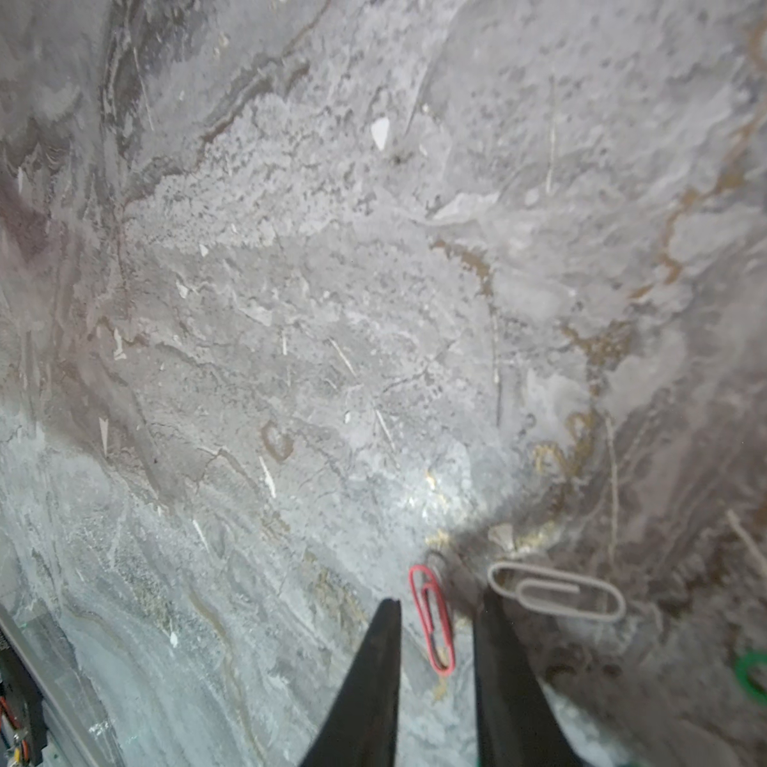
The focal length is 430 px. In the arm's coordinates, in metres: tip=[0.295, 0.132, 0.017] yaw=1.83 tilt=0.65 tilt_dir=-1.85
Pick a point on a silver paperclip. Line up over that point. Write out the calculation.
Silver paperclip: at (553, 581)
Where the gripper would land: (463, 602)
Gap right in the image ≈ 0.022 m
Gap up in the image ≈ 0.014 m
Image right, in the arm's axes = (cos(yaw), sin(yaw)) = (cos(1.83), sin(1.83)) = (-0.256, 0.967)
Image up, in the arm's axes = (-sin(yaw), cos(yaw)) = (-0.967, -0.256)
Move = gap right × image right + gap up × image up = 0.022 × (-0.256, 0.967) + 0.014 × (-0.967, -0.256) = (-0.019, 0.018) m
Goal = tip + move = (0.295, 0.132) + (-0.019, 0.018) = (0.276, 0.150) m
Distance to move = √((-0.019)² + 0.018²) = 0.026 m
Lined up before the move (within 0.02 m)? 0.026 ≥ 0.02, so no
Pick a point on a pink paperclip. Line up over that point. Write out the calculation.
Pink paperclip: at (430, 589)
Where the gripper would land: (463, 602)
Gap right in the image ≈ -0.009 m
Gap up in the image ≈ 0.000 m
Image right, in the arm's axes = (cos(yaw), sin(yaw)) = (cos(1.83), sin(1.83)) = (-0.256, 0.967)
Image up, in the arm's axes = (-sin(yaw), cos(yaw)) = (-0.967, -0.256)
Move = gap right × image right + gap up × image up = -0.009 × (-0.256, 0.967) + 0.000 × (-0.967, -0.256) = (0.002, -0.009) m
Goal = tip + move = (0.295, 0.132) + (0.002, -0.009) = (0.297, 0.123) m
Distance to move = √(0.002² + (-0.009)²) = 0.009 m
Lined up before the move (within 0.02 m)? 0.009 < 0.02, so yes
